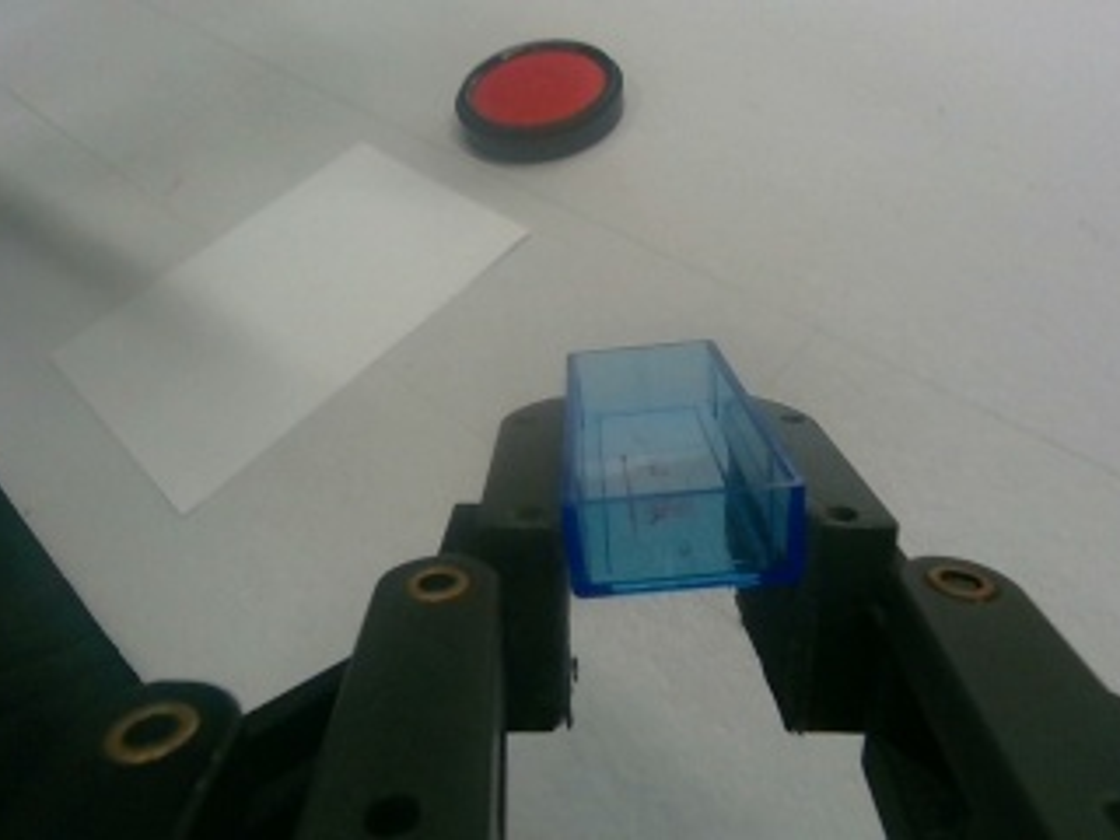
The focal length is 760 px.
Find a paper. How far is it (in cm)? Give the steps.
Location: (288, 306)
Endpoints: (118, 435), (433, 179)
Size in the image = sqrt((433 - 118)**2 + (435 - 179)**2) = 406 px
True size ~ 14.7 cm
Depth = focal length * true size / size in the image = 760 * 14.7 / 406 = 27.5 cm
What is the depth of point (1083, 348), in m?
0.216
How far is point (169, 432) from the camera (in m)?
0.244
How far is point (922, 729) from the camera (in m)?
0.065
